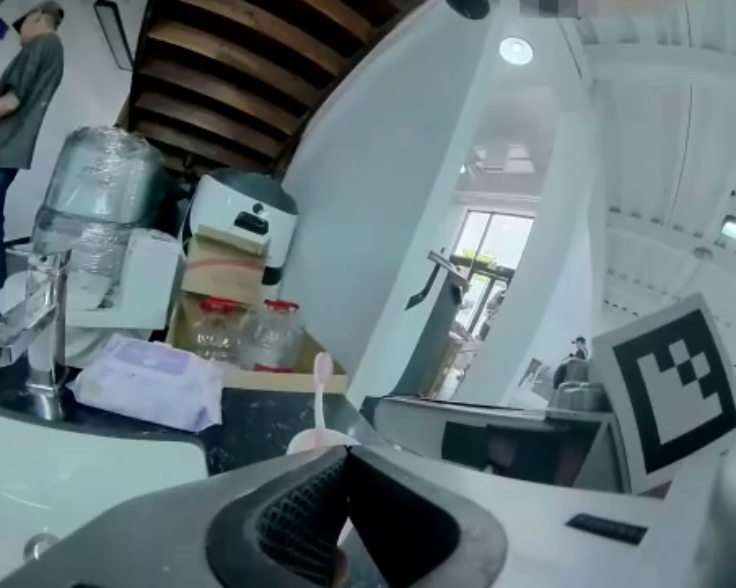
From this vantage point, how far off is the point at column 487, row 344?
Looks like 1342 mm.
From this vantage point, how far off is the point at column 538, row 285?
Looks like 1225 mm.
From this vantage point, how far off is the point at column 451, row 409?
Looks like 124 mm.
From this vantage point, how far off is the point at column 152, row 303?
Looks like 701 mm.
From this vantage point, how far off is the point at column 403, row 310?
Looks like 846 mm.
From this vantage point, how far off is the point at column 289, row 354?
Looks like 1002 mm.
